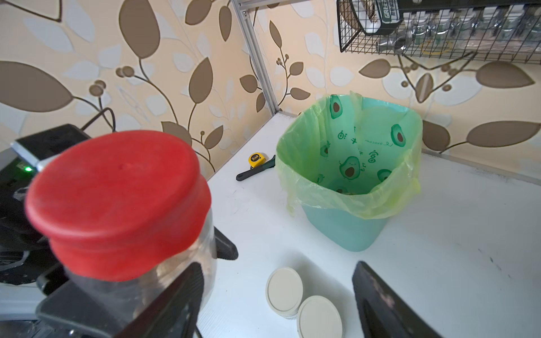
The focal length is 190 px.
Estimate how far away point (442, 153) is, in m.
0.541
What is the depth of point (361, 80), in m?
0.574
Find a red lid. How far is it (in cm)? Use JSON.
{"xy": [113, 229], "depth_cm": 7.0}
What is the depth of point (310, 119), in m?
0.420
